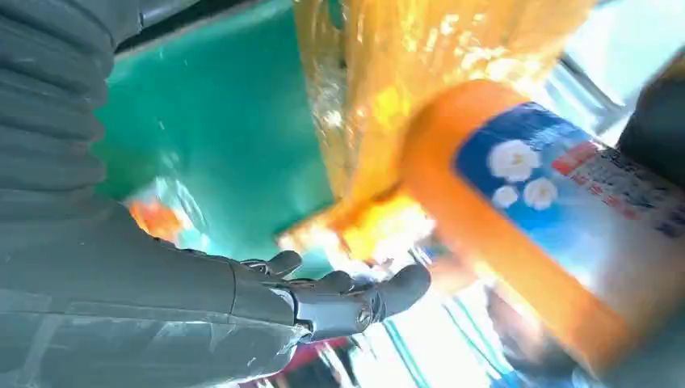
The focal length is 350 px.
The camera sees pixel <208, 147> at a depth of 275mm.
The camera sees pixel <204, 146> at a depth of 272mm.
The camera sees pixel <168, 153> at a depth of 258mm.
